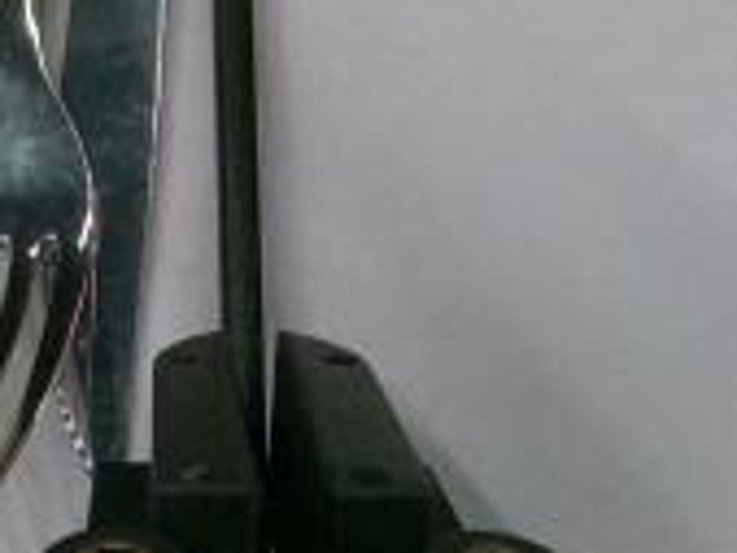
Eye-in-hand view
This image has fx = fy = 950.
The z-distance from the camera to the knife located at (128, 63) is 5 inches.
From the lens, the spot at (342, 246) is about 5 inches away.
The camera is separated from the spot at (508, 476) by 5 inches.
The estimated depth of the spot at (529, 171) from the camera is 5 inches.
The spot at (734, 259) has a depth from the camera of 5 inches.
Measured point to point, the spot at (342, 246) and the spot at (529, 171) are 1 inch apart.
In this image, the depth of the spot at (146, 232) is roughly 5 inches.
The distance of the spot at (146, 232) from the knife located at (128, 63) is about 1 inch.
